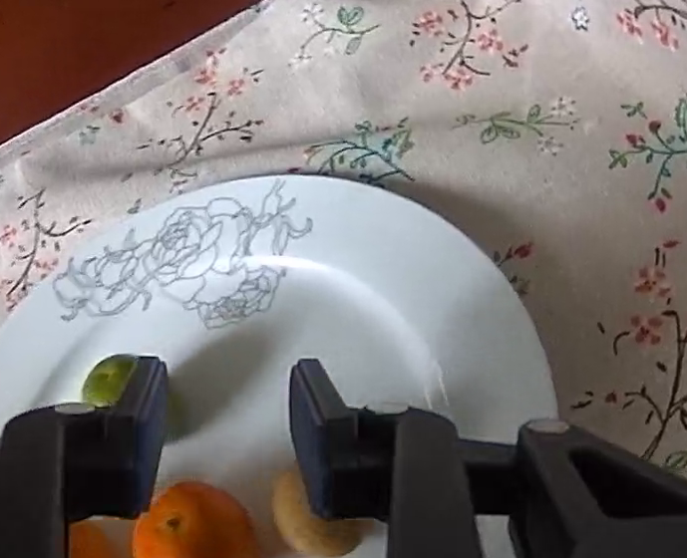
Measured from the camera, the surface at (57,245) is 29.4 cm away.
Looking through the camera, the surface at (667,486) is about 7.8 cm away.
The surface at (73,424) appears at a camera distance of 9.8 cm.
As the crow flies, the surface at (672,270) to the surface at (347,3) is 17.6 cm.
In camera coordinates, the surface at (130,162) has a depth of 30.9 cm.
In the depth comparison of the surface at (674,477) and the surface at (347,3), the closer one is the surface at (674,477).
